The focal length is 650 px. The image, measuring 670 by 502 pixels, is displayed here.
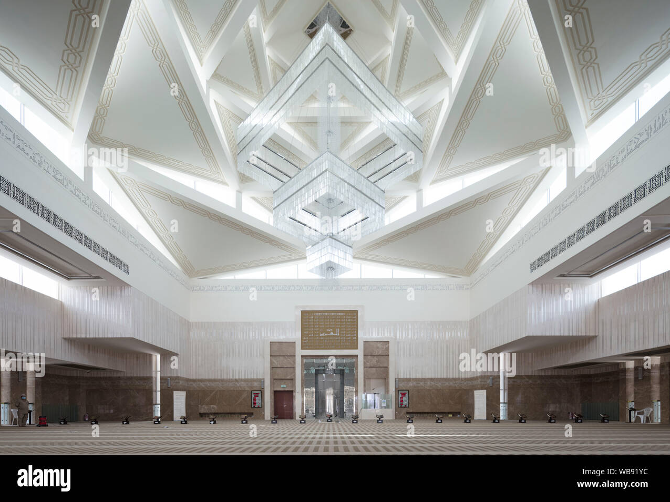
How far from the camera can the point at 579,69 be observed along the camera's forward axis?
35.1ft

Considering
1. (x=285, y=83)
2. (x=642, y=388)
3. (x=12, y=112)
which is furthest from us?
(x=642, y=388)

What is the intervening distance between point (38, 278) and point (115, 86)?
183 inches

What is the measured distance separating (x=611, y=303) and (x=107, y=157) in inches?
439

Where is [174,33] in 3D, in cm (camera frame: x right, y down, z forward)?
(-285, -387, 1157)

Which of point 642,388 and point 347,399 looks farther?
point 347,399

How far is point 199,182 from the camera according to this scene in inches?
678

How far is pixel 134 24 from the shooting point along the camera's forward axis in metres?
11.1

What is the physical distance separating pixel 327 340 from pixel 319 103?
26.7 ft

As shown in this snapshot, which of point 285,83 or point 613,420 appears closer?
point 285,83

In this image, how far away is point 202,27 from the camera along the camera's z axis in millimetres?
12655

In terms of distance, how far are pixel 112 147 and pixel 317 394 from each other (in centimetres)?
1057

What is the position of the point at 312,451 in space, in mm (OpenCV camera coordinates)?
(-215, 1948, 6339)

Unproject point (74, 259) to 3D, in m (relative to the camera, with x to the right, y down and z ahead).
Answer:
(-5.11, 0.16, 12.77)

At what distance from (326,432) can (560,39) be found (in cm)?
745

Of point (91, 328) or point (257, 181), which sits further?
point (257, 181)

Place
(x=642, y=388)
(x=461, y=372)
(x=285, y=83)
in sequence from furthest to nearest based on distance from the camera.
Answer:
(x=461, y=372) > (x=642, y=388) > (x=285, y=83)

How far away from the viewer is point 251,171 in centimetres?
1477

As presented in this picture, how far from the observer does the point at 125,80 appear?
11877 millimetres

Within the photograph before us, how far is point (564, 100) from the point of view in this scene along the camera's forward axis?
11.7 metres

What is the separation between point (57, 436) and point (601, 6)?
1021 centimetres

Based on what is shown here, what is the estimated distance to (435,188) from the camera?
17.7 m

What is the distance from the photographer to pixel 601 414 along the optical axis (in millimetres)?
17370
